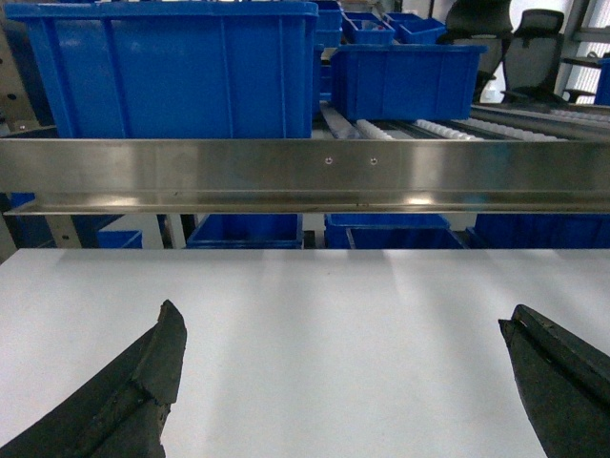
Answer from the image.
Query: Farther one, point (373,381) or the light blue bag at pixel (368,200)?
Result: not in the image
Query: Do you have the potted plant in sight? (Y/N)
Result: N
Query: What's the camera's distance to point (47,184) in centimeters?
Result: 50.2
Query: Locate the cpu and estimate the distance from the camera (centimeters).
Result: no cpu in view
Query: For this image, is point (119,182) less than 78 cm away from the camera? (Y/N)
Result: Y
